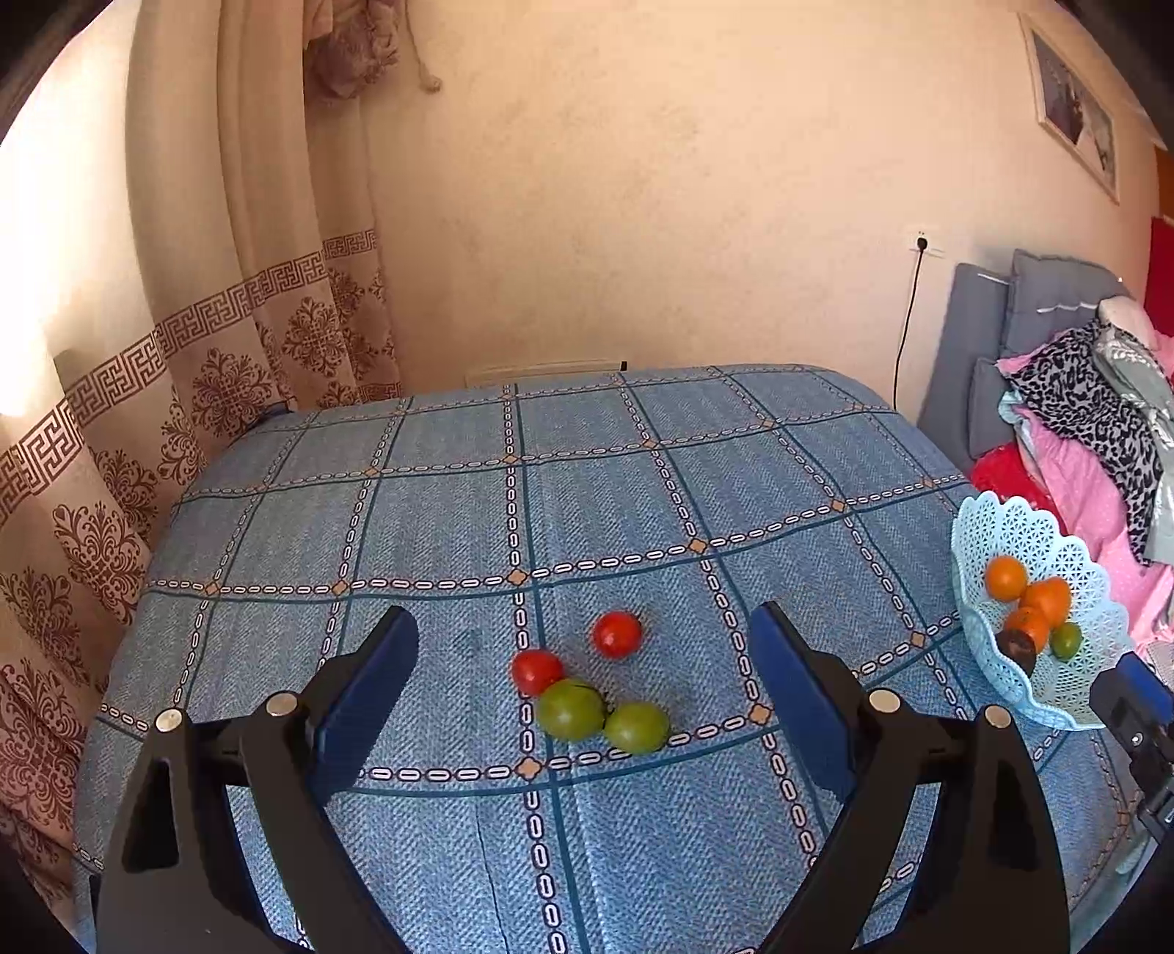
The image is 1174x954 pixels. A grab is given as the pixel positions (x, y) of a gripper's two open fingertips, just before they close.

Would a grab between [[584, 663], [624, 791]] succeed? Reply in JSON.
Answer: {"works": true}

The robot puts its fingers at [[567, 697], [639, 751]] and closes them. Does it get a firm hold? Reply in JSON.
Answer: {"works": false, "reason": "too_narrow"}

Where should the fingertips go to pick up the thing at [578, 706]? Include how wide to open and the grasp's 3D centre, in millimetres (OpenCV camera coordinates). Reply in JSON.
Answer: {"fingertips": [[595, 766], [609, 684]], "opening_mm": 47, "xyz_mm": [10, 121, 206]}

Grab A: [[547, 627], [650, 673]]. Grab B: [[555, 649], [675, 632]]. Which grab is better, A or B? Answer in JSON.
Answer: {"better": "B", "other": "slips"}

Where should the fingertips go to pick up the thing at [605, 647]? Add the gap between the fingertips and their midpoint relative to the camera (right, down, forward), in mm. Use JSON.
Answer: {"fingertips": [[575, 636], [659, 645]], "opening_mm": 49, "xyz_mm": [19, 89, 247]}

